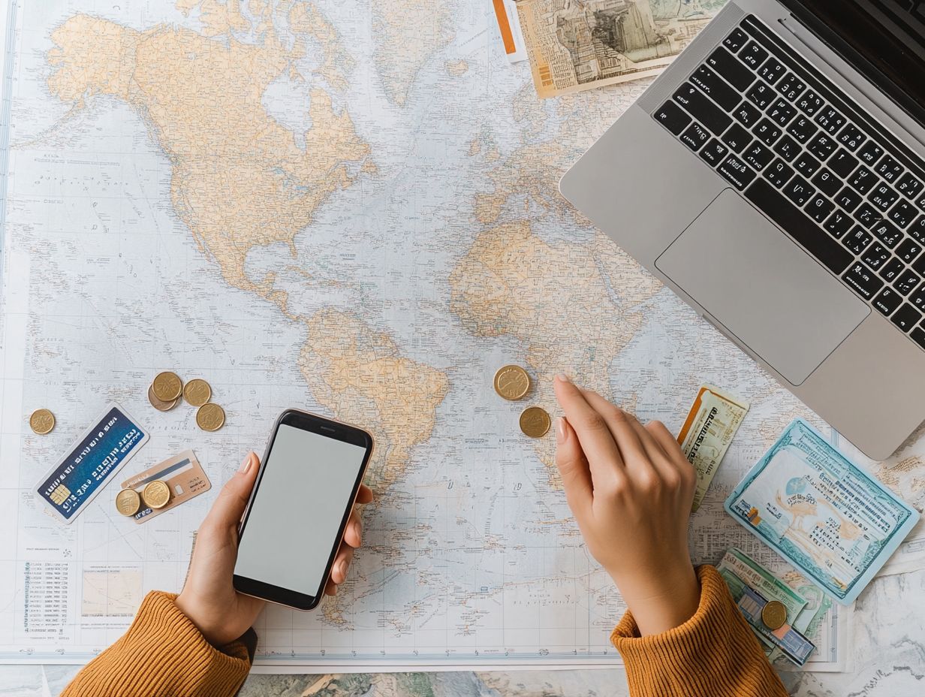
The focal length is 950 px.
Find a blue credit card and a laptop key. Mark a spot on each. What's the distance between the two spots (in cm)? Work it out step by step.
Blue credit card: at (91, 463), depth ≈ 71.6 cm
Laptop key: at (798, 226), depth ≈ 67.9 cm
Difference across the image ≈ 54.7 cm
Depth difference = 71.6 − 67.9 = 3.7 cm
Straight-line distance = √(difference across the image² + depth difference²) = √(54.7² + 3.7²) = 54.8 cm
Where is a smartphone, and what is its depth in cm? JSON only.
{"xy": [299, 507], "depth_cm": 68.7}
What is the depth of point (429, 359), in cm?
72.2
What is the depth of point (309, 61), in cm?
73.3
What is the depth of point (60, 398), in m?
0.719
